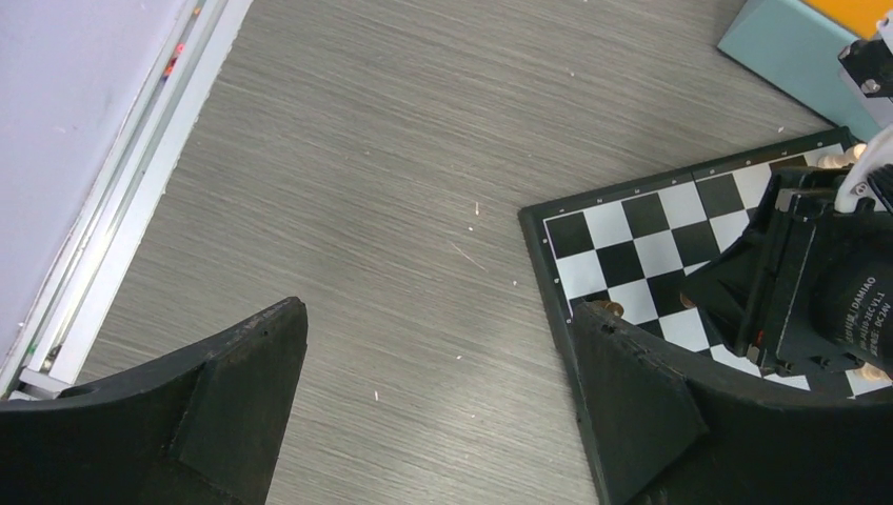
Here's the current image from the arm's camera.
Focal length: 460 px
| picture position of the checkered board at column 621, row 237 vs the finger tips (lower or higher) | higher |
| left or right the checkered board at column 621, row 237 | right |
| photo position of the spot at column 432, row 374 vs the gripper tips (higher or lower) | lower |
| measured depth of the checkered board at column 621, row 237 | 35.4 cm |
